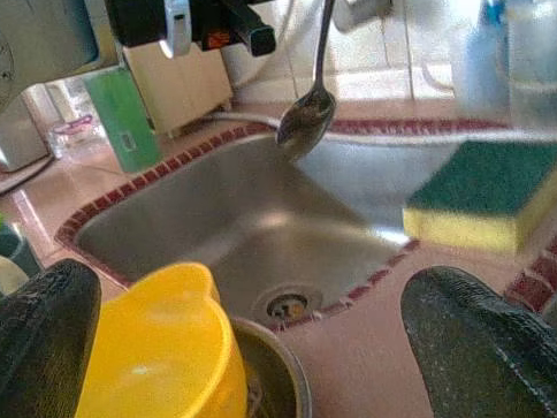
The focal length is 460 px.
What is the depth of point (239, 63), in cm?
72.5
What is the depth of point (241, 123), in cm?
67.8
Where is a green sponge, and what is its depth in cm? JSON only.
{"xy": [487, 199], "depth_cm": 26.8}
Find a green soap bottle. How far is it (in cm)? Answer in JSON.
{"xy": [113, 91], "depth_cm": 59.1}
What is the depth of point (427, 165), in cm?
45.2
